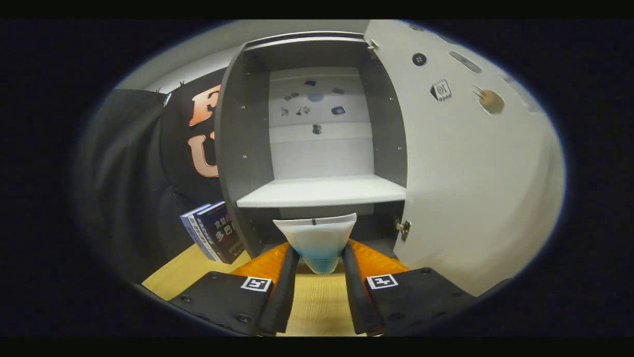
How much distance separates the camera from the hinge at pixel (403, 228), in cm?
roughly 36.3 centimeters
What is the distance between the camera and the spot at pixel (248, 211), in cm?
roughly 40.3 centimeters
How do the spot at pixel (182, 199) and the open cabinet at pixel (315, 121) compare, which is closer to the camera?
the open cabinet at pixel (315, 121)
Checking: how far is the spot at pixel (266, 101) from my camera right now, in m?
roughly 0.577 meters
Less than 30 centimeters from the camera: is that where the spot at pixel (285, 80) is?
no
